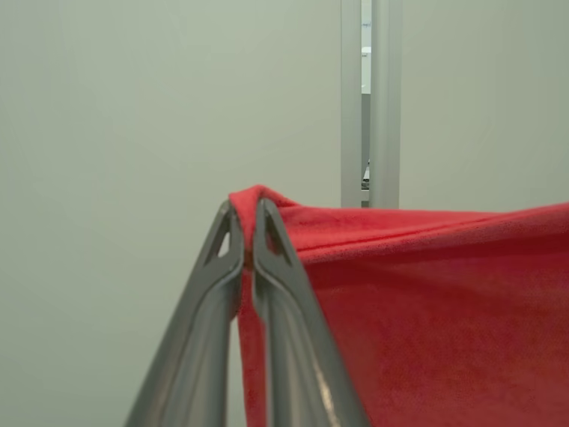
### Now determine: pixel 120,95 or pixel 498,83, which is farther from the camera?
That's pixel 498,83.

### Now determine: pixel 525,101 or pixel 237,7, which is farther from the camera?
That's pixel 525,101.

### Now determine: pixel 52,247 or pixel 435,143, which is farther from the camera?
That's pixel 435,143.

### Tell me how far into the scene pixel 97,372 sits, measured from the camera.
Its depth is about 45.7cm.

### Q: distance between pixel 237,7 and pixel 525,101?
approx 41.6cm

